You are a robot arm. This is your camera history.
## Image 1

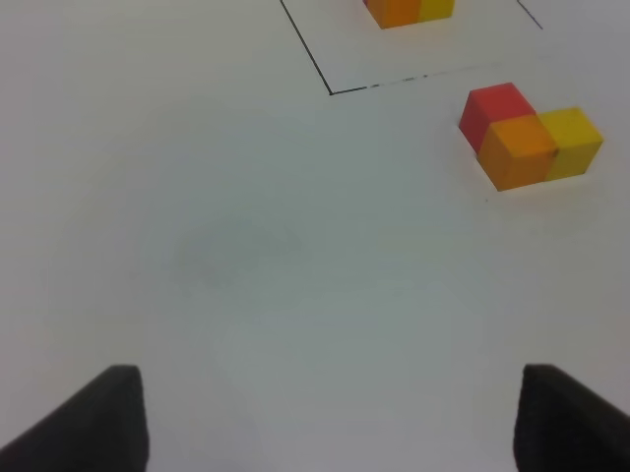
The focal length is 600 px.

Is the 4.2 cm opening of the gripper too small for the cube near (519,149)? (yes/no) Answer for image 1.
yes

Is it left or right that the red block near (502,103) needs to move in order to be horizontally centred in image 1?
left

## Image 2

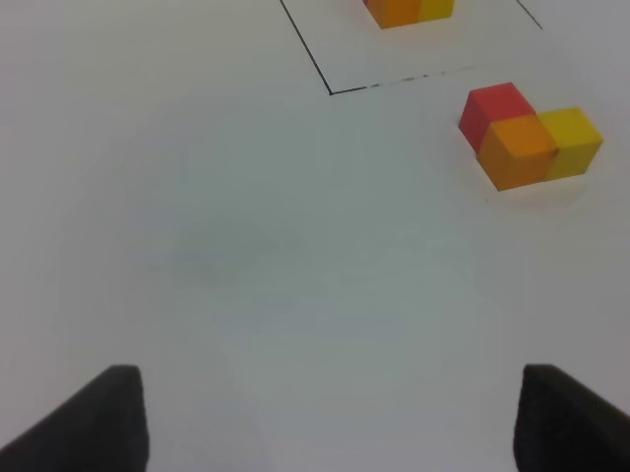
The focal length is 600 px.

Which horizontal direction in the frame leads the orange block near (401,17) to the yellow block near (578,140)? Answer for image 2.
right

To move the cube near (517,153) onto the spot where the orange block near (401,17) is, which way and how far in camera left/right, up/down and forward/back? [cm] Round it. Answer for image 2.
left by 7 cm, up by 16 cm and forward by 15 cm

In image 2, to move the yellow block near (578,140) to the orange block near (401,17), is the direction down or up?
up

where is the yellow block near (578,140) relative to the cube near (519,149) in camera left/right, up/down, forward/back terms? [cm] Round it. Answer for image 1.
right by 5 cm, up by 1 cm and forward by 1 cm

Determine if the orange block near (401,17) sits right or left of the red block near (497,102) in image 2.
left

